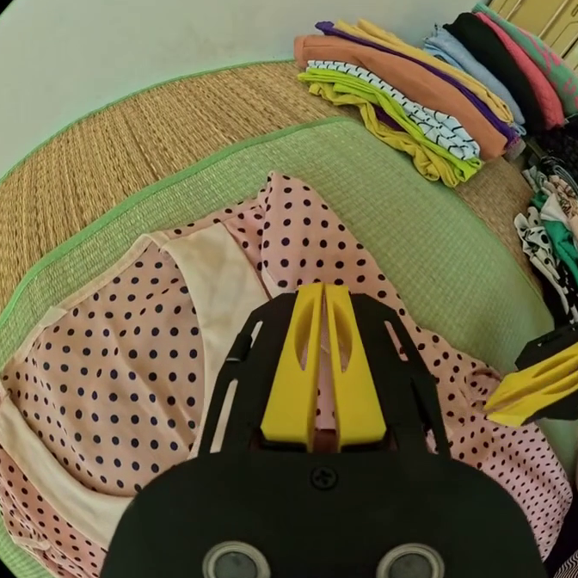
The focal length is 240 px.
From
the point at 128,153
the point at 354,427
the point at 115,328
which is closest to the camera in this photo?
the point at 354,427

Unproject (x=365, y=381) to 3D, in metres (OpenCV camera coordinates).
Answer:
(0.024, 0.030, 0.072)

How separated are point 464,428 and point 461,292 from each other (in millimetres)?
153

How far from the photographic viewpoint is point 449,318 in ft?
0.718

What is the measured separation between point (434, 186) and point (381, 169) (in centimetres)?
9.2

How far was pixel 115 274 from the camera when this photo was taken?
187 mm

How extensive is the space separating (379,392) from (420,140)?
35.8 centimetres

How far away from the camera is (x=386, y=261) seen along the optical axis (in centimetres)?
23.3

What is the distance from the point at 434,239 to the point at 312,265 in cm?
17.0

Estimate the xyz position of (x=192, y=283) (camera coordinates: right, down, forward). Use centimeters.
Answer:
(-7.6, -0.5, 18.5)

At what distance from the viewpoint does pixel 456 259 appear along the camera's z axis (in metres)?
0.252

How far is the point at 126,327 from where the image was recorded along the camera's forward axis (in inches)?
6.82

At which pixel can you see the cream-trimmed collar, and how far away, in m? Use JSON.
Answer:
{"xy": [218, 279], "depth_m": 0.196}

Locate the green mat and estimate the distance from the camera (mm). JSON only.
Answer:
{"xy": [415, 219], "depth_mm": 263}

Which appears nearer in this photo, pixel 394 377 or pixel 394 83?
pixel 394 377

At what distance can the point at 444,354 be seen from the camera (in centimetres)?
19.0

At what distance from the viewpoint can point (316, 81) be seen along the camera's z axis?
33.2cm

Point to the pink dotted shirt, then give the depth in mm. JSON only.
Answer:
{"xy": [123, 383], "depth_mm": 157}

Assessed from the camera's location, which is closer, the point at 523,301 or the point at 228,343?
the point at 228,343

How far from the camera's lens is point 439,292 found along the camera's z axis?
0.229m
